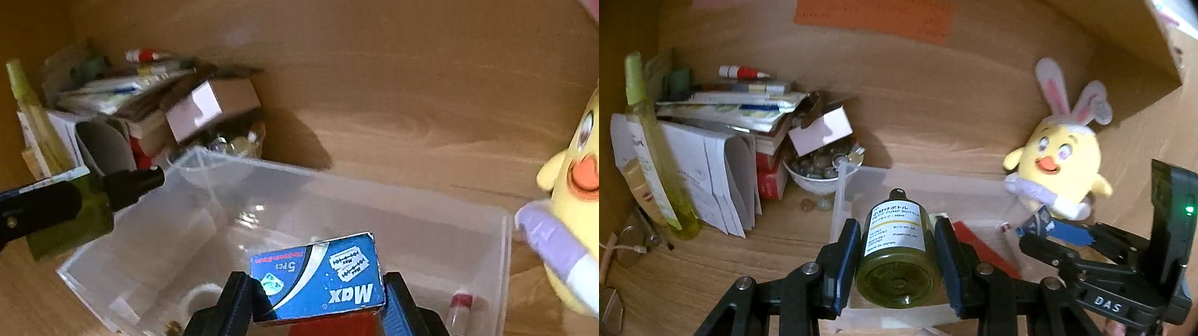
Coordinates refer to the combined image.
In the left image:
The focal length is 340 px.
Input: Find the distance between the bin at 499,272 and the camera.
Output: Roughly 156 mm.
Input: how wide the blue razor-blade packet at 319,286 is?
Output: Roughly 27 mm.
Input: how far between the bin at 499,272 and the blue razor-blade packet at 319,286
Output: Roughly 107 mm.
